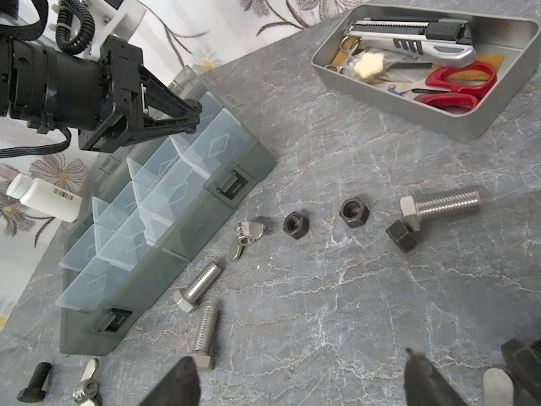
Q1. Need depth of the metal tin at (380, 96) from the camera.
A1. 27.7 centimetres

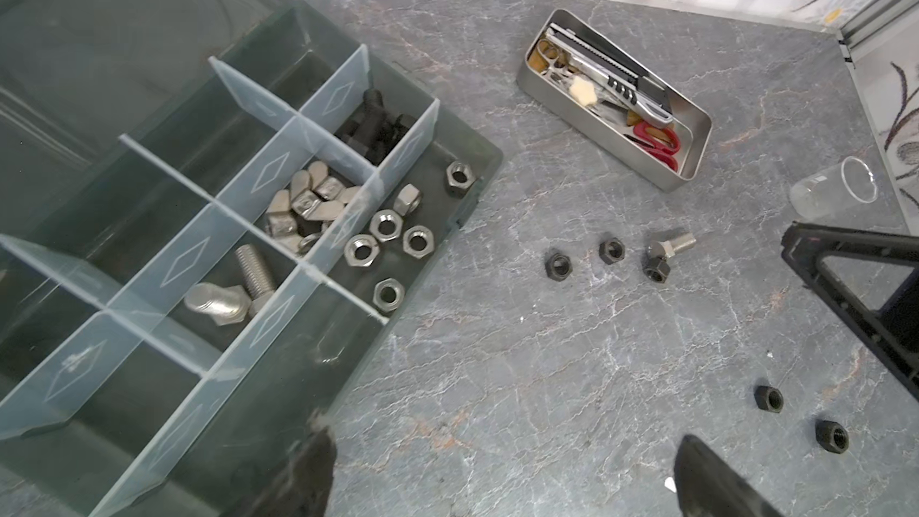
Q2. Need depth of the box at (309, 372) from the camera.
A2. 25.8 centimetres

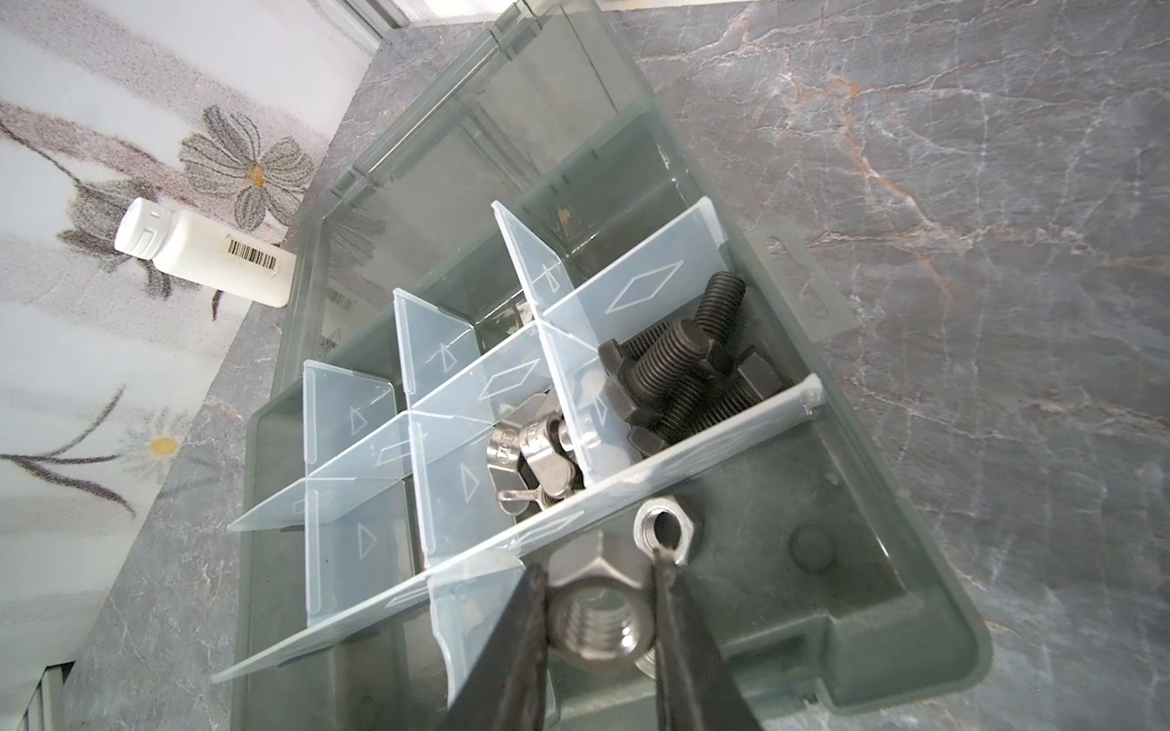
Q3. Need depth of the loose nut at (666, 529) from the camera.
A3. 16.7 centimetres

